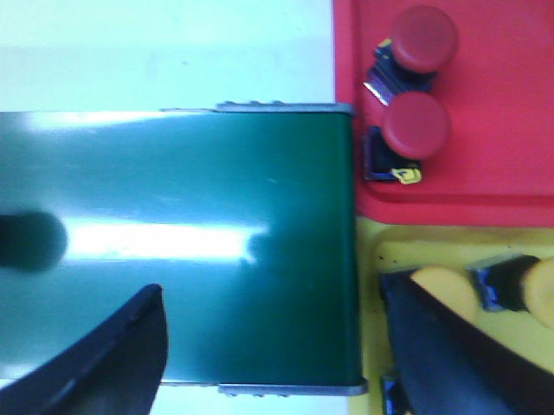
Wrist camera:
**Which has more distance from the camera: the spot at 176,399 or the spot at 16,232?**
spot at 176,399

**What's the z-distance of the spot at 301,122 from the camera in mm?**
245

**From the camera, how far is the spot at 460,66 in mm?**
320

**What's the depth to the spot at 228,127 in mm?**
245

